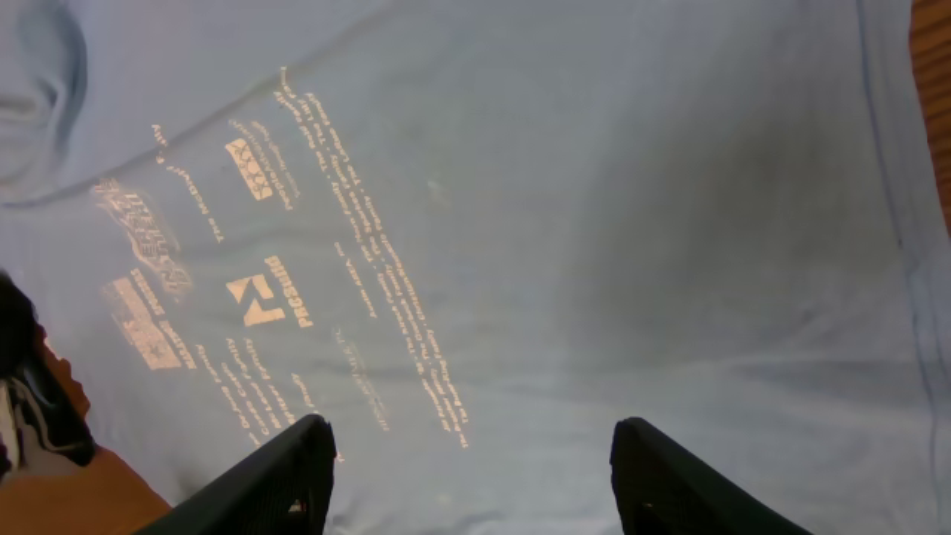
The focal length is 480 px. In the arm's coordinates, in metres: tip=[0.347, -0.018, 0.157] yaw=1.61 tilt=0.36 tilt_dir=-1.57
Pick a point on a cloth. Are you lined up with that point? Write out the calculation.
Cloth: pixel (556, 217)
Spot straight below the gripper: (593, 209)
Gap right in the image ~ -0.018 m
Gap up in the image ~ -0.006 m
Image right, in the arm's axes = (cos(yaw), sin(yaw)) = (cos(1.61), sin(1.61)) = (-0.039, 0.999)
Image up, in the arm's axes = (-sin(yaw), cos(yaw)) = (-0.999, -0.039)
Move = gap right * image right + gap up * image up = -0.018 * (-0.039, 0.999) + (-0.006) * (-0.999, -0.039) = (0.007, -0.018) m
Goal = tip + move = (0.347, -0.018) + (0.007, -0.018) = (0.354, -0.036) m
Distance to move = sqrt(0.007**2 + (-0.018)**2) = 0.019 m
Lined up (within 0.02 m)? 0.019 < 0.02, so yes
